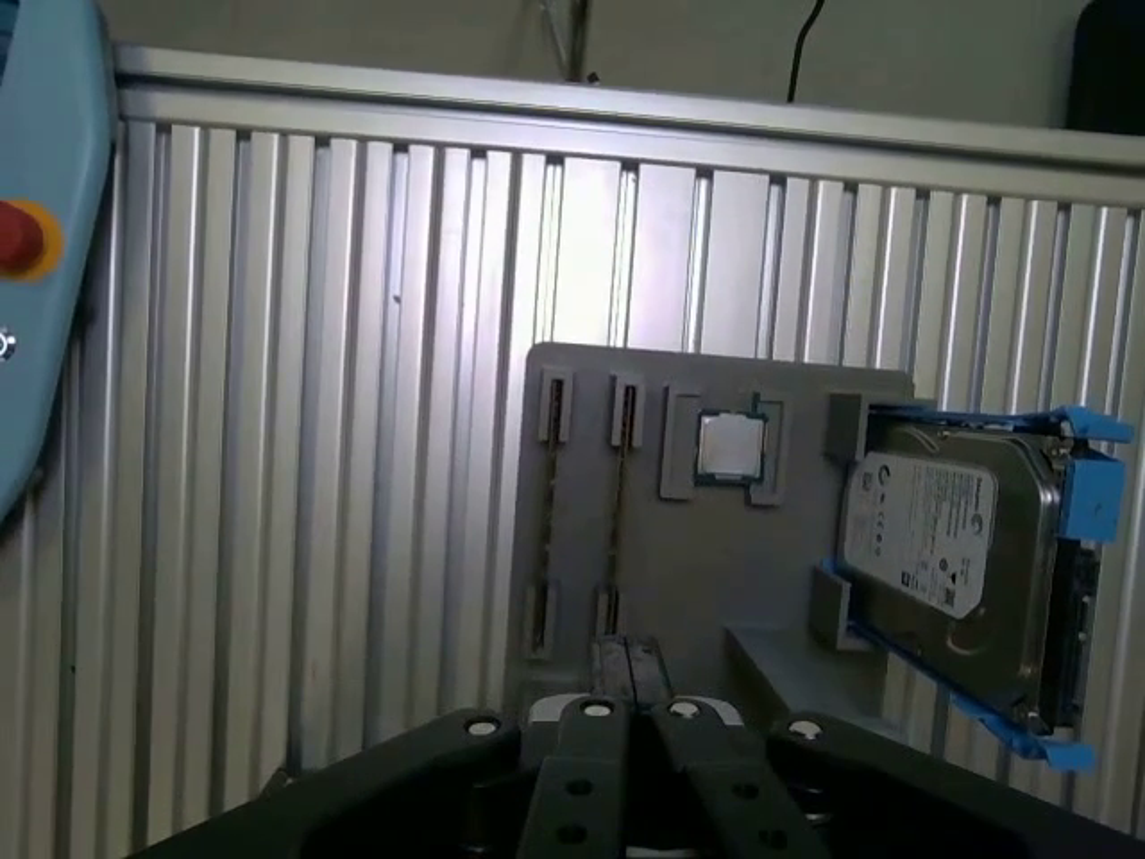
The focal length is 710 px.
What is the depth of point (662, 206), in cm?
36.9
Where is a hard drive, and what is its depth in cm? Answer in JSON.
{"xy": [972, 586], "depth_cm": 26.3}
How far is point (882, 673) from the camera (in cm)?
38.7
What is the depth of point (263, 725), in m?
0.378
